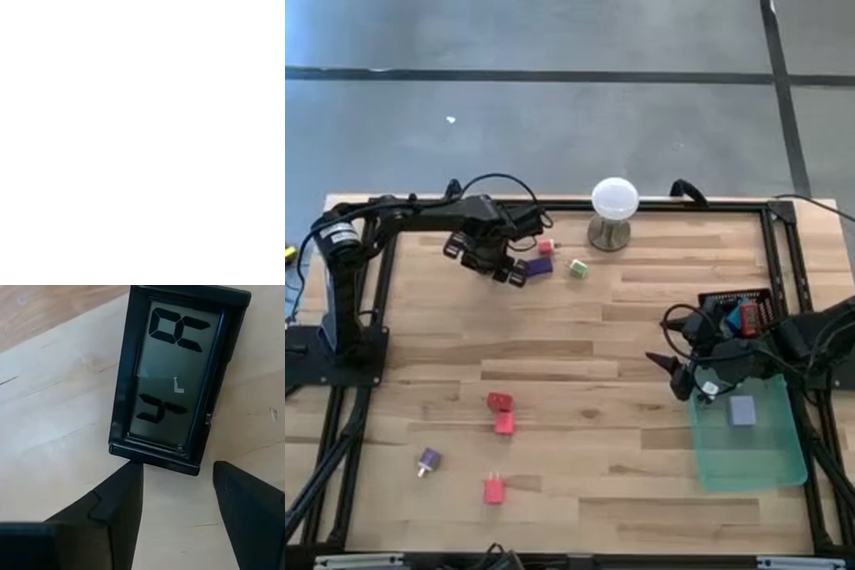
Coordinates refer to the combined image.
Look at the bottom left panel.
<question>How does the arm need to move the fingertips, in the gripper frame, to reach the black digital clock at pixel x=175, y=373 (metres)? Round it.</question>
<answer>Left: 0.00 m; up: 0.04 m; back: 0.02 m</answer>
